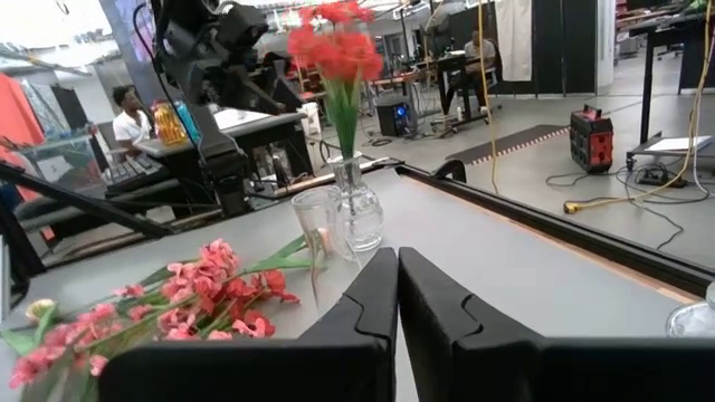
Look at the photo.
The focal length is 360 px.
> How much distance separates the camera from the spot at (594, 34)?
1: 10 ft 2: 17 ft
2
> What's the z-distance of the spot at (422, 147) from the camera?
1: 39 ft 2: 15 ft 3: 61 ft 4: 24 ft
2
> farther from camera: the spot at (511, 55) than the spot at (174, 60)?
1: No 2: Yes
2
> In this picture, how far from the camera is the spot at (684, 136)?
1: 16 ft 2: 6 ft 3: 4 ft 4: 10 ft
4
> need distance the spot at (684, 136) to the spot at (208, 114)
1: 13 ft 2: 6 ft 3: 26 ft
1
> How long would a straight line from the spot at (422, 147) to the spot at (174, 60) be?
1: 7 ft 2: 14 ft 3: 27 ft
2
